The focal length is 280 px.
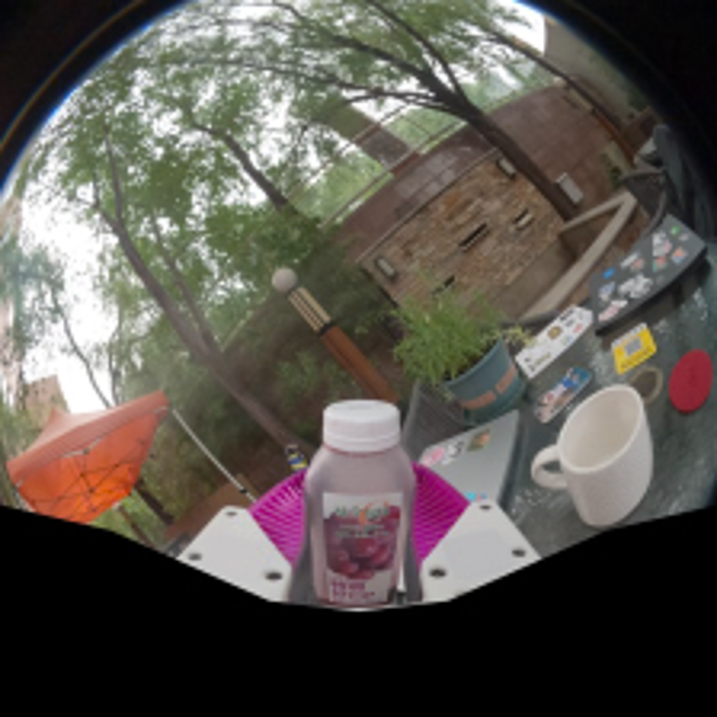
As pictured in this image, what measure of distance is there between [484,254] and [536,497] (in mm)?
3030

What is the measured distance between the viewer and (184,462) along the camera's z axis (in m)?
2.56

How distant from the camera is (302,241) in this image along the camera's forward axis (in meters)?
2.65

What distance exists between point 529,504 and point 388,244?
290.2cm

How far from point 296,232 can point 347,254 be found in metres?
0.59

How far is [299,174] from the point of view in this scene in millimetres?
2668

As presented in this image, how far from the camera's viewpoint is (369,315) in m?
2.77

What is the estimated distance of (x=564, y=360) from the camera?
396 mm

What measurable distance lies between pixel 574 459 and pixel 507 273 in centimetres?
309.5

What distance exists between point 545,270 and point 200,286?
387.0 centimetres

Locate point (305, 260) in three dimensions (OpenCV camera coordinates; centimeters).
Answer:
(-54.9, -96.5, 266.4)

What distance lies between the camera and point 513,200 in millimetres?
2540

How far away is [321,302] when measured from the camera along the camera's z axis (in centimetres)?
267.4

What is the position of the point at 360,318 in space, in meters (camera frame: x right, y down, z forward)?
(-0.002, -0.380, 2.749)

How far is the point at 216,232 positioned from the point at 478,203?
294.7cm

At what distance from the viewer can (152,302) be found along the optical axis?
2401 millimetres

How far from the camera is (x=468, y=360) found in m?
0.48

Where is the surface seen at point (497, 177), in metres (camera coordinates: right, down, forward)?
(1.646, -2.147, 2.515)
